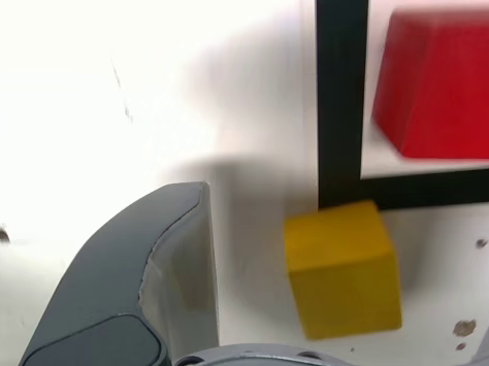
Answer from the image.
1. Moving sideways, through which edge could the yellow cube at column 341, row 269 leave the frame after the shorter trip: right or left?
Right
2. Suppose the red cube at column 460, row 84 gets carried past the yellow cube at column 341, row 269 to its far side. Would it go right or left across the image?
Left
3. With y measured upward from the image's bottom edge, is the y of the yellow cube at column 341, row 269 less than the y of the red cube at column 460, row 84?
Yes
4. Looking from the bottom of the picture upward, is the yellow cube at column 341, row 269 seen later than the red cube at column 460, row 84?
No
